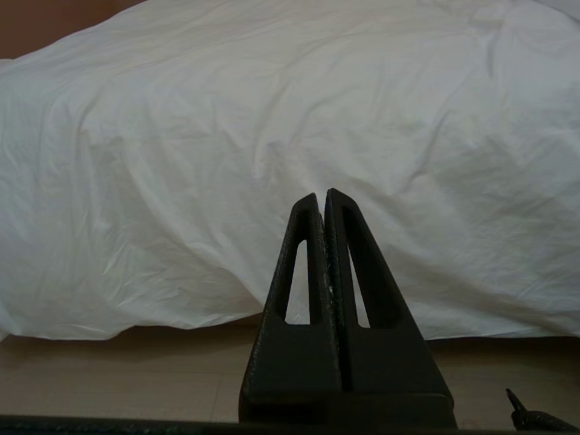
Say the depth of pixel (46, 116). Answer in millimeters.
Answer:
I'd say 629 millimeters.
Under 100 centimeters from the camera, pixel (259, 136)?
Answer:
Yes.
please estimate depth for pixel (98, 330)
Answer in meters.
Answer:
It's 0.718 meters away.
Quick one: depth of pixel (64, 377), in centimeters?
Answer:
About 89.2 centimeters from the camera.
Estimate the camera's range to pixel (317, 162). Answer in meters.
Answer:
Roughly 0.560 meters from the viewpoint.
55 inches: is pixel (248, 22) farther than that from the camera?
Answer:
No.
